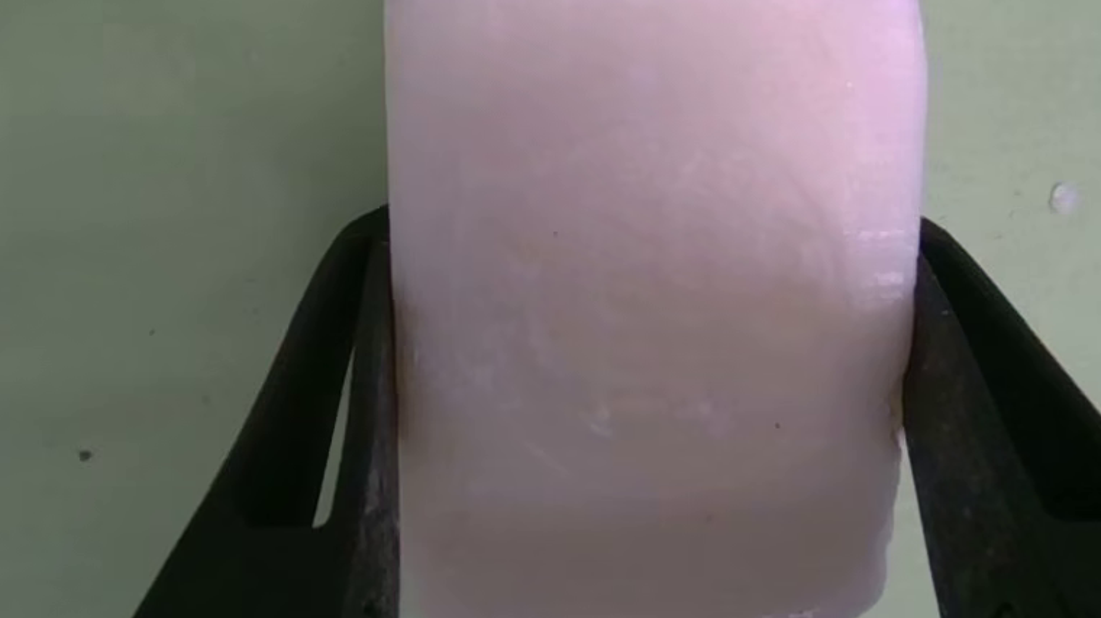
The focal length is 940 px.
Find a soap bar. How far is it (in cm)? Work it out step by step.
Pixel: (659, 58)
Edge pixels: (393, 282), (913, 282)
Span in the image = 913 - 393 = 520 px
True span ≈ 5.7 cm
Distance = focal length · true span / span in the image = 940 · 5.7 / 520 = 10.3 cm
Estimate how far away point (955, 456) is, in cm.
9.0
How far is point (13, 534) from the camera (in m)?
0.132
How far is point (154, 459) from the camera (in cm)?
13.3
